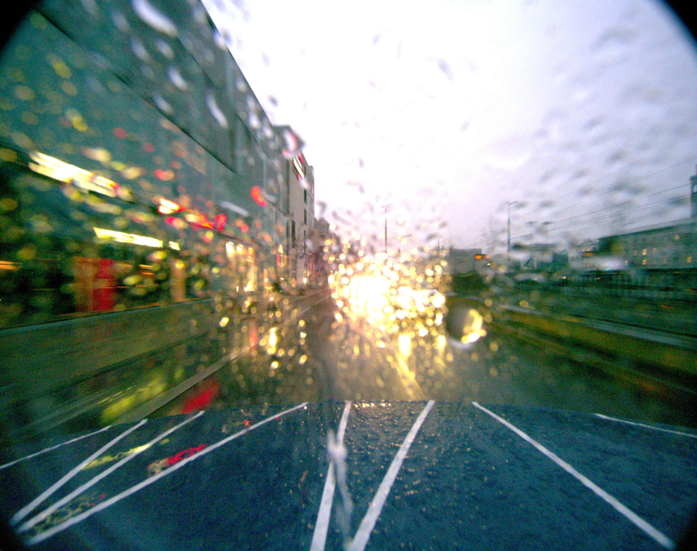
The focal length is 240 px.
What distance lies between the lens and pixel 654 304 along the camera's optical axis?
31.6 ft

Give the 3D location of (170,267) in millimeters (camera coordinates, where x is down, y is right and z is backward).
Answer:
(-500, -8639, -11769)

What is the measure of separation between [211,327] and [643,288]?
15.2m

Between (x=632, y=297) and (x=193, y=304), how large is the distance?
21031mm

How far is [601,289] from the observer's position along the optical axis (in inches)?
402

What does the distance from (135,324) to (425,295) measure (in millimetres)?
10364

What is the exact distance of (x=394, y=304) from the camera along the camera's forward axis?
965cm

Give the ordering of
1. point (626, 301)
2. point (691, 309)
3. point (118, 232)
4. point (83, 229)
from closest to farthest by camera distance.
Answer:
point (691, 309), point (626, 301), point (83, 229), point (118, 232)

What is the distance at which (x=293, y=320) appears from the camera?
962 cm

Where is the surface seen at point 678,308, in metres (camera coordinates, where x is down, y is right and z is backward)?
(0.95, 10.26, -7.63)

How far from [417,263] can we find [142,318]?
11.2 meters

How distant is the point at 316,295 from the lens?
2914 centimetres

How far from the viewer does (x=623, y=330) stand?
30.0 ft

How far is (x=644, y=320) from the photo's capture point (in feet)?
28.0

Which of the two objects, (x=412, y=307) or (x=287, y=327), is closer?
(x=287, y=327)

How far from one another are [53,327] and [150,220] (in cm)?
542

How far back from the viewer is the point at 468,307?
30.4 feet

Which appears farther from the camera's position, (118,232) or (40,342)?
(118,232)

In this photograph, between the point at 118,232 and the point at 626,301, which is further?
the point at 118,232

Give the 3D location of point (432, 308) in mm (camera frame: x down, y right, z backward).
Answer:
(1177, 3196, -9502)

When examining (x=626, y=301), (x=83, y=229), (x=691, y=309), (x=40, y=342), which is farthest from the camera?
(x=83, y=229)

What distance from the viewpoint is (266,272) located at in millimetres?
23921

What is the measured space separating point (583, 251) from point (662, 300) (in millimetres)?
20844
